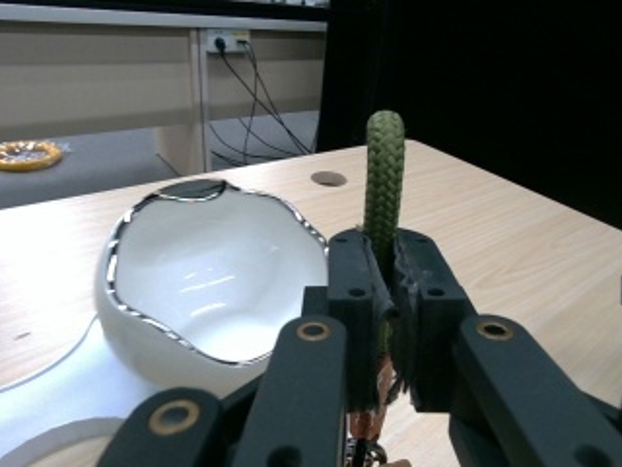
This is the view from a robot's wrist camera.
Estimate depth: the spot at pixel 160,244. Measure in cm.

26.4 centimeters

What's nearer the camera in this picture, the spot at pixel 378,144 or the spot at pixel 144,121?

The spot at pixel 378,144

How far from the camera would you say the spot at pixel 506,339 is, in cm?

6.6 centimeters

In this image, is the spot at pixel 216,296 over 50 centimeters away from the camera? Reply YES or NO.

NO

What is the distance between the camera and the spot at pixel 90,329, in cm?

29.6 centimeters

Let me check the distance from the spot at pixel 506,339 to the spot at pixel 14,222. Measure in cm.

48.6 centimeters

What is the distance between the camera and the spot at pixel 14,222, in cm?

43.1 centimeters

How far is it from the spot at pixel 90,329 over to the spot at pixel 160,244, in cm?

8.8 centimeters

